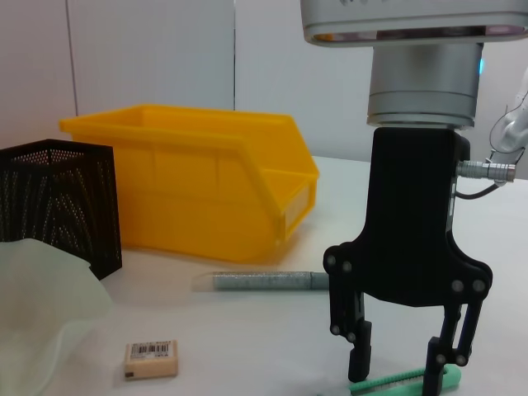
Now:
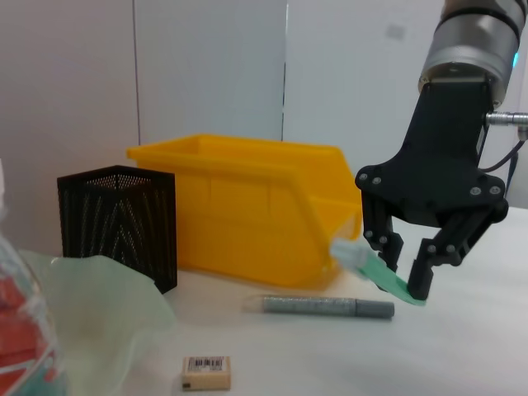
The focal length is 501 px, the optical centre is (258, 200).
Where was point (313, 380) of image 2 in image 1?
[266, 360]
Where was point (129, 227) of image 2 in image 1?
[63, 206]
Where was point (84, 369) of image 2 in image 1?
[16, 363]
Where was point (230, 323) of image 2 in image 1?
[179, 304]
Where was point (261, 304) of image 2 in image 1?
[211, 282]
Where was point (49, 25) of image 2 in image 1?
out of view
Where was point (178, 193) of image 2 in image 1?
[119, 168]
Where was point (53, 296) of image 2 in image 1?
out of view
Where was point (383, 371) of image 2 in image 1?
[338, 346]
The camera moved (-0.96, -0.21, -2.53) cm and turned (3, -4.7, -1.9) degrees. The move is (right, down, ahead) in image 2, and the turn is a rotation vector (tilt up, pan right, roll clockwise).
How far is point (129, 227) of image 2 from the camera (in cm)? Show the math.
Match in image 1: (63, 206)
Lens distortion: small
With the camera's turn undone = (63, 206) rotated by (-3, 4.7, 1.9) degrees = (108, 226)
Shift in x = 108 - 129 = -21 px
Pixels from centre = 108 - 258 = -150 px
Depth = (focal length × move right - pixels from centre × move ahead) / shift = (501 × (-0.96) - (-150) × (-2.53)) / (-21) = (-480.96 - 379.5) / (-21) = -860.46 / (-21) = 41.0 cm
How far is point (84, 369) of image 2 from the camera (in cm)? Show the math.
Match in image 1: (16, 363)
Lens distortion: small
With the camera's turn undone = (16, 363) rotated by (-3, 4.7, 1.9) degrees = (56, 379)
Shift in x = 56 - 84 = -28 px
Pixels from centre = 56 - 258 = -202 px
Depth = (focal length × move right - pixels from centre × move ahead) / shift = (501 × (-0.96) - (-202) × (-2.53)) / (-28) = (-480.96 - 511.06) / (-28) = -992.02 / (-28) = 35.4 cm
